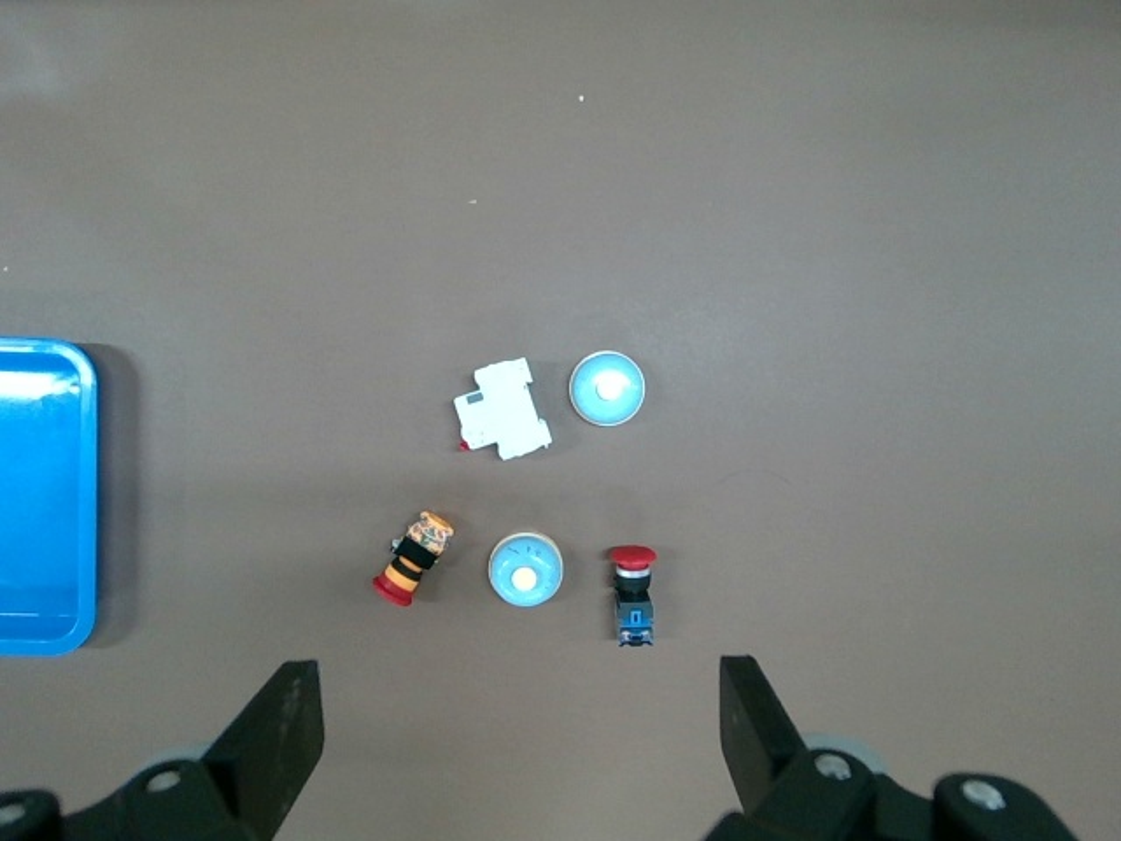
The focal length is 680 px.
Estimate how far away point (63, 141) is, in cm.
57.2
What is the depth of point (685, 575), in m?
0.595
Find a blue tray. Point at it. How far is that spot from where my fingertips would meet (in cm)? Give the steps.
Where the fingertips would meet: pixel (519, 670), depth ≈ 16.4 cm
Blue tray: pixel (48, 381), depth ≈ 57.7 cm
Forward = object depth - fingertip depth = 57.7 - 16.4 = 41.3 cm
Right of the fingertips ≈ -43.3 cm
Down from the fingertips ≈ -9.6 cm
Distance = sqrt(forward^2 + right^2 + down^2) = sqrt(41.3^2 + (-43.3)^2 + (-9.6)^2) = 60.6 cm
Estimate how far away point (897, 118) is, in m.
0.580
